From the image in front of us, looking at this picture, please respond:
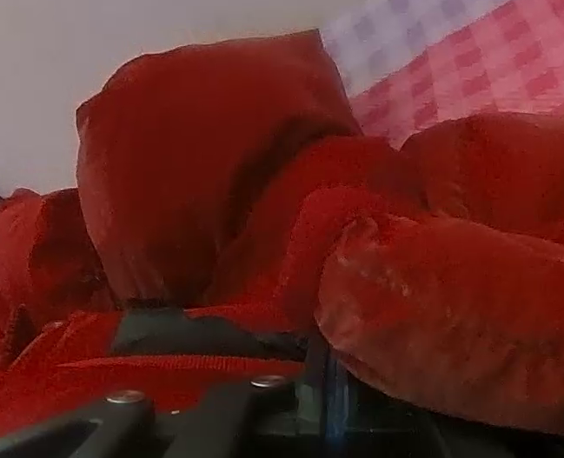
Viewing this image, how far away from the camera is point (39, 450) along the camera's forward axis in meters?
0.078

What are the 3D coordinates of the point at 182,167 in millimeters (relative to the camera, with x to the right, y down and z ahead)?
(-35, -22, 229)

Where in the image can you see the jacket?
(527, 330)

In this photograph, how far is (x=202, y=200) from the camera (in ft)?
0.749

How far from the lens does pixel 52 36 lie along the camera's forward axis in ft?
1.448

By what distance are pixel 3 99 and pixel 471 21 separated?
38.0 cm

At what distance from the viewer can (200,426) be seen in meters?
0.084

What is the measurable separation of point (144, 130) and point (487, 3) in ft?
0.614

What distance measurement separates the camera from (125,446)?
3.14 inches

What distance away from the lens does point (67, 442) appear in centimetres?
8.1

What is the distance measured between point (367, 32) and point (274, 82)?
0.462 ft

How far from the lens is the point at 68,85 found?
18.44 inches

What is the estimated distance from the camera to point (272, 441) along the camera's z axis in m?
0.093

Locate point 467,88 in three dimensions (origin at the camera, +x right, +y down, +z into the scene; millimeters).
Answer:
(80, -62, 271)
